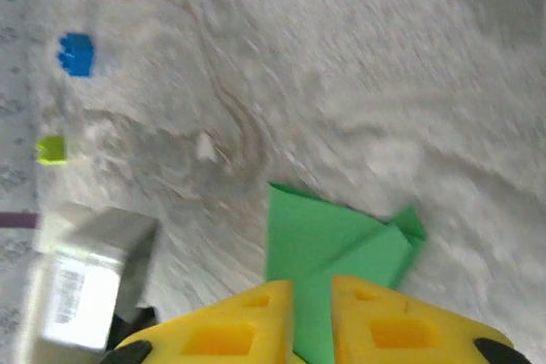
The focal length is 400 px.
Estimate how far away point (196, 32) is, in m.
0.244
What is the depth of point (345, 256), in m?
0.165
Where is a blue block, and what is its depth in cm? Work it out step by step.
Position in the image: (76, 54)
Edge pixels: (75, 33), (75, 76)
Apparent span = 76 - 33 = 43 px
Real span: about 4.2 cm
Distance from the camera = focal length * real span / apparent span = 400 * 4.2 / 43 = 39.1 cm
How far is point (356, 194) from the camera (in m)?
0.160
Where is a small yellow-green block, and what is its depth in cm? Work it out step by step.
Position in the image: (52, 154)
Edge pixels: (50, 135), (52, 164)
Apparent span = sqrt((52 - 50)^2 + (164 - 135)^2) = 29 px
Real span: about 3.5 cm
Distance from the camera = focal length * real span / apparent span = 400 * 3.5 / 29 = 48.3 cm
